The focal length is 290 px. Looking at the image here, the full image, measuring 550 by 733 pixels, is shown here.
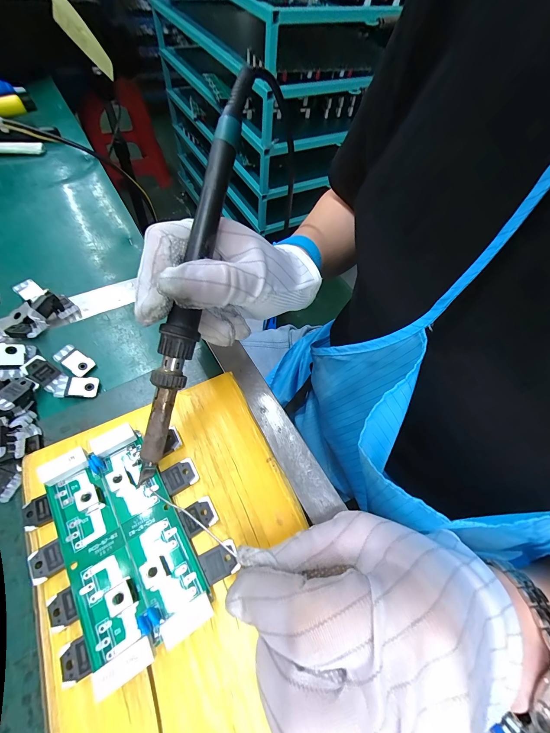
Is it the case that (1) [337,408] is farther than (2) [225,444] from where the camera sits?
Yes

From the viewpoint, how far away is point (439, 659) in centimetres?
8.9

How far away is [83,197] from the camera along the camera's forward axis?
32.7 cm

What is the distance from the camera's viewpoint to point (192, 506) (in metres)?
0.17

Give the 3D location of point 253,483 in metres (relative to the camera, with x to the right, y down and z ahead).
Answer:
(-0.013, 0.073, 0.180)

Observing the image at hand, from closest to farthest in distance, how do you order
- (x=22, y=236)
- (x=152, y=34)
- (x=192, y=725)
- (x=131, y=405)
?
1. (x=192, y=725)
2. (x=131, y=405)
3. (x=22, y=236)
4. (x=152, y=34)

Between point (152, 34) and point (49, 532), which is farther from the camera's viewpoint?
point (152, 34)

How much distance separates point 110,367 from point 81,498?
0.11 metres

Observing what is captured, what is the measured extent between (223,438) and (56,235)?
28.4 cm

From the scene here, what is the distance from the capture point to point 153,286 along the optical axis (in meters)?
0.15

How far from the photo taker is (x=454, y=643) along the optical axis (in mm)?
91

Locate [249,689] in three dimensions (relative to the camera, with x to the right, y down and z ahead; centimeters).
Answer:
(-1.2, 14.9, 13.3)

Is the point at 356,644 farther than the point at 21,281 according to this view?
No

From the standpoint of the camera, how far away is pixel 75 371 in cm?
22.2

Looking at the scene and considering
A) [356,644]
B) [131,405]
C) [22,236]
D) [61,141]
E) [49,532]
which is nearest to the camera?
[356,644]

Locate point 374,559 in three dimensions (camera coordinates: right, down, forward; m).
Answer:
(0.042, 0.082, 0.123)

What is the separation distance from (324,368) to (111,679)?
8.41 inches

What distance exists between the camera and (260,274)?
0.568ft

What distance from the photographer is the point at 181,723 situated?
129 mm

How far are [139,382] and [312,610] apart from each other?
0.19m

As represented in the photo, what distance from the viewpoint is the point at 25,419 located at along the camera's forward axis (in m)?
0.20

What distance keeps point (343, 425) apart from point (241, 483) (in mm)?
102

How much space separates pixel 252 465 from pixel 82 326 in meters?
0.19
